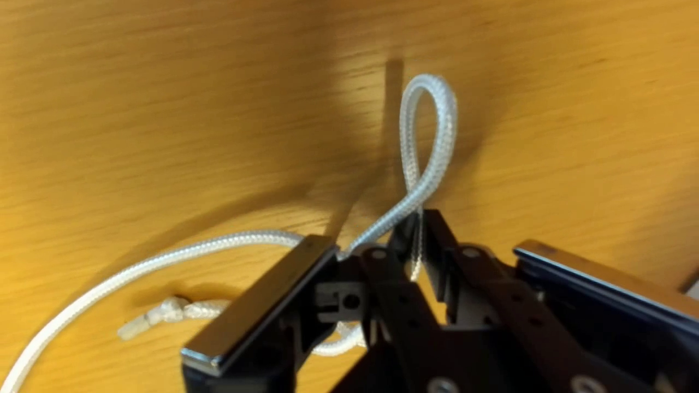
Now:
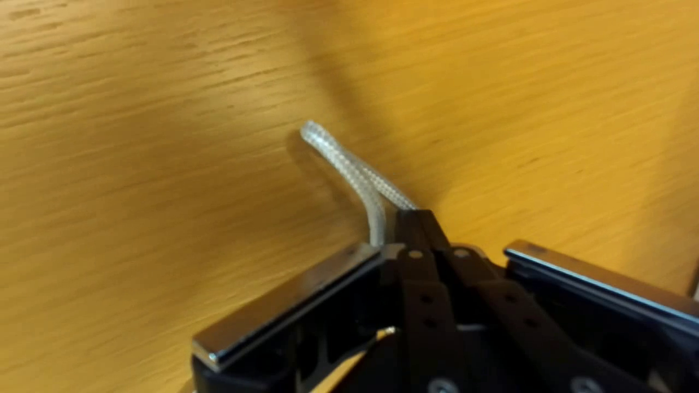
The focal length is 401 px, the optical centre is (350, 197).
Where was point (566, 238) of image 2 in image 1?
[611, 154]
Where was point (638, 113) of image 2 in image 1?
out of view
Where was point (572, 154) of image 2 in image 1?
[648, 59]
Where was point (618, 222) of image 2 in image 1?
[678, 147]
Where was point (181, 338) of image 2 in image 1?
[203, 184]
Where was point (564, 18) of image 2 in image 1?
out of view
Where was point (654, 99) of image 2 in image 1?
out of view
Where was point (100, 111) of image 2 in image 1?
out of view
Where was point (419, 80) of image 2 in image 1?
out of view
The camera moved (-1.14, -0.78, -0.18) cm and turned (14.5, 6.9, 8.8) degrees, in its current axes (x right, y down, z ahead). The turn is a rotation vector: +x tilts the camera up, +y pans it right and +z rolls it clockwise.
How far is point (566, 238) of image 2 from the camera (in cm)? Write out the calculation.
In image 1: (611, 154)
Lens distortion: small
Without the rotation = (611, 154) rotated by (-14.5, -6.9, -8.8) degrees = (544, 222)
Disparity in x = 544 − 566 = -22 px
Pixels from centre = 544 − 350 = 194 px
Depth = (focal length × move right − pixels from centre × move ahead) / disparity = (401 × (-1.14) − 194 × (-0.18)) / (-22) = (-457.14 − (-34.92)) / (-22) = -422.22 / (-22) = 19.2 cm
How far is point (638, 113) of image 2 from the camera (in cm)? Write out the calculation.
In image 1: out of view, so can't triangulate
Depth by eye ≈ 20.6 cm
